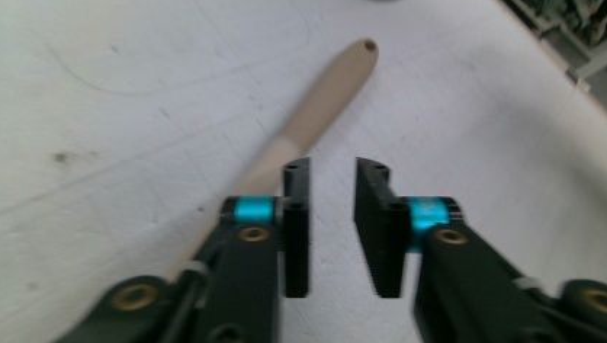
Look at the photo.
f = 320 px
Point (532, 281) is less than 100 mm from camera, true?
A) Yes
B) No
A
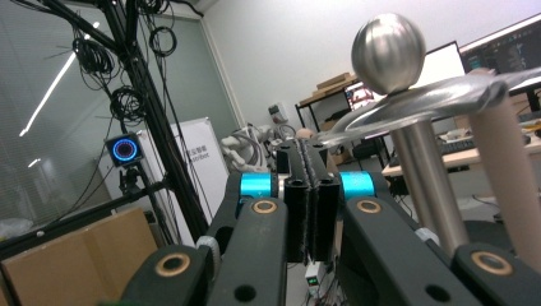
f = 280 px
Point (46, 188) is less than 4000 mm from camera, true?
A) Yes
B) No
A
